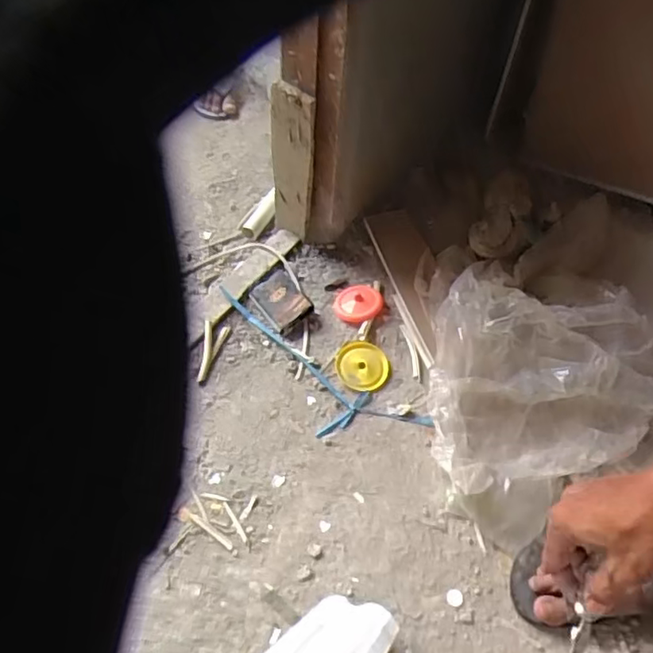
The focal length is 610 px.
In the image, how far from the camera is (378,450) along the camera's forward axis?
0.881m

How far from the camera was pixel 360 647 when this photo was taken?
569 millimetres

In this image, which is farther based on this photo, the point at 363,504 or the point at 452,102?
the point at 452,102

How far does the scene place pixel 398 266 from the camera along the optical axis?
1059 millimetres

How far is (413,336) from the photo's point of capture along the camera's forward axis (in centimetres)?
99.1

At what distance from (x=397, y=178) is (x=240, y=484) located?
0.592 m

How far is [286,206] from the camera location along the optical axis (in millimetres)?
1054

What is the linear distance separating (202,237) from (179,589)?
0.620 m

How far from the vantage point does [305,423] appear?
0.900m

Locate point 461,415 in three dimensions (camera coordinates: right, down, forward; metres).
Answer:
(0.186, 0.124, 0.848)

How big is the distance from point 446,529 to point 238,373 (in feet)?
1.234

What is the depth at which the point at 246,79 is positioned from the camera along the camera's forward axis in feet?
4.688

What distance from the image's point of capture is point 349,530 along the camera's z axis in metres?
0.815

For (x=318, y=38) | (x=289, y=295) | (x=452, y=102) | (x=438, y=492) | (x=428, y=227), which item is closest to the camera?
(x=318, y=38)

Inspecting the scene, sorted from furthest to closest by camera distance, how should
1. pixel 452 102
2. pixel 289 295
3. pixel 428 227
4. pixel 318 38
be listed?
pixel 452 102, pixel 428 227, pixel 289 295, pixel 318 38

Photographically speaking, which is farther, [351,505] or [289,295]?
[289,295]

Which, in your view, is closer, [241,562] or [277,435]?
[241,562]

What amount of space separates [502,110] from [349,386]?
27.77 inches

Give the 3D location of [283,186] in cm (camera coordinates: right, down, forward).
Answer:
(-7.1, -23.4, 102.1)

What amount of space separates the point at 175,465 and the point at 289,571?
214mm

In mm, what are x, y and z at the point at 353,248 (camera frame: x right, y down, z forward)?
(48, -140, 1097)

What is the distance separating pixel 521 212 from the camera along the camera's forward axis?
1036mm

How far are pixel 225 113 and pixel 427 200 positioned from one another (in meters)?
0.511
